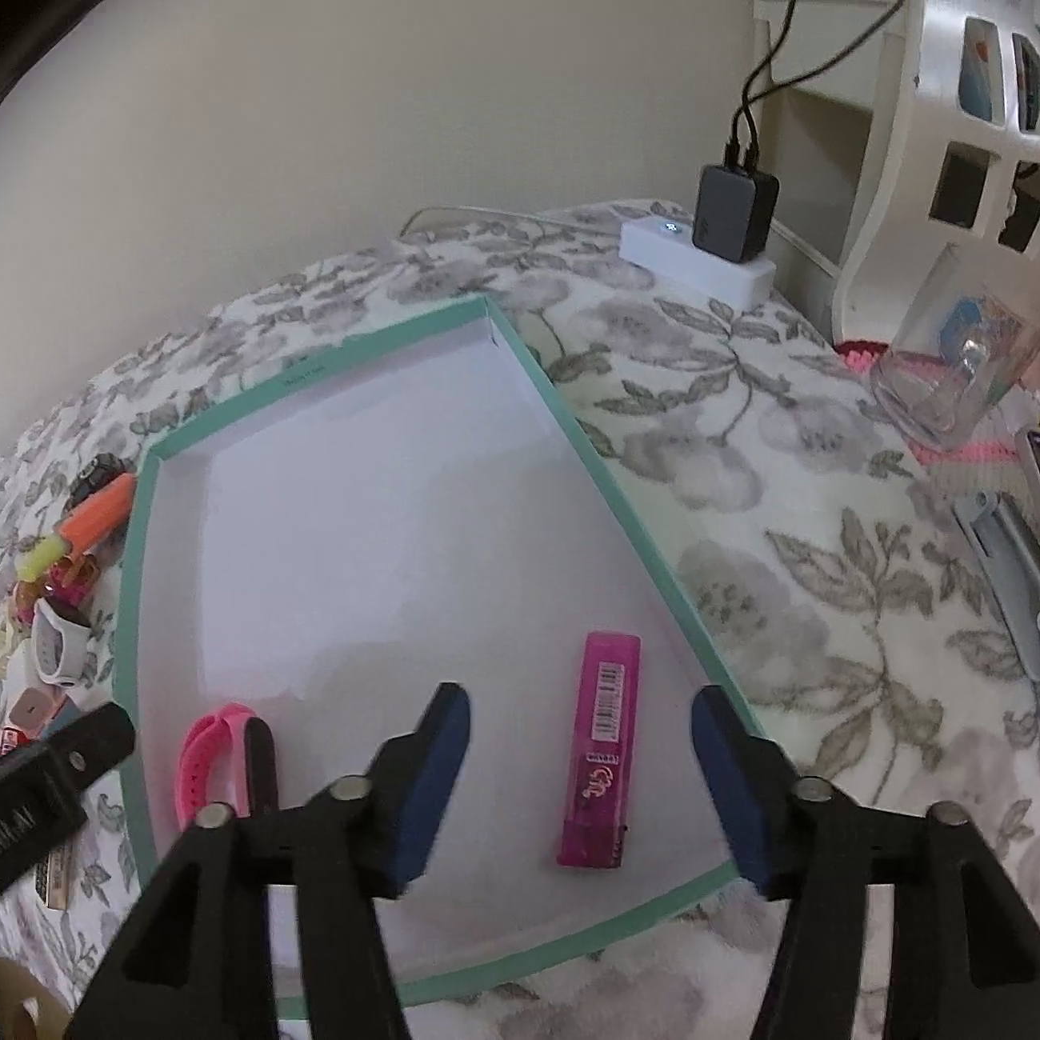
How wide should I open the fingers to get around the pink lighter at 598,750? 1.9 cm
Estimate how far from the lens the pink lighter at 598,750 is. 14.6 cm
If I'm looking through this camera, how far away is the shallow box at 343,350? 23.5 cm
